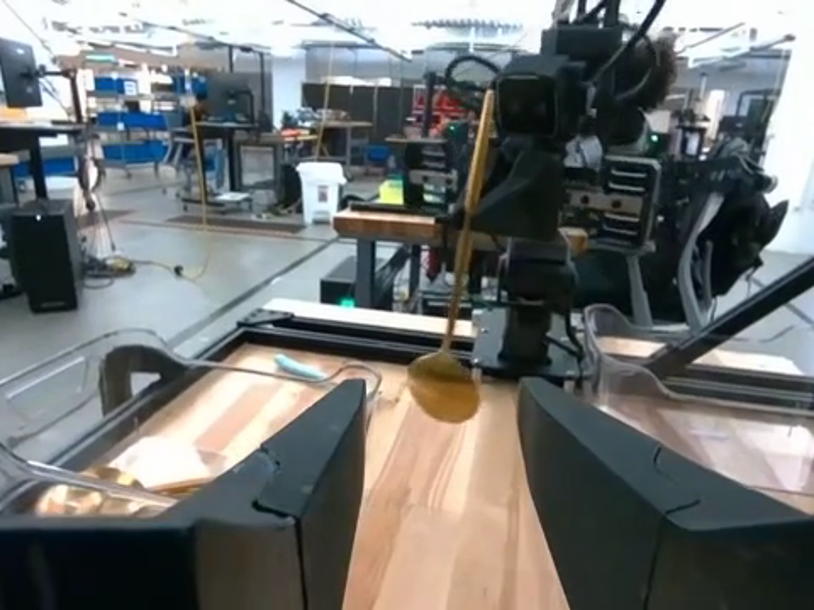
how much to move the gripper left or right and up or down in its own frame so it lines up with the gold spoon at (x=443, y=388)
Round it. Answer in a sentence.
The sideways and vertical offset from the gripper's axis to the gold spoon at (x=443, y=388) is 1 inch to the right and 5 inches down.

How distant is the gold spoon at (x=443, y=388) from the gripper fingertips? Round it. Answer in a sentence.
The gap from the gripper tips to the gold spoon at (x=443, y=388) is around 10 inches.

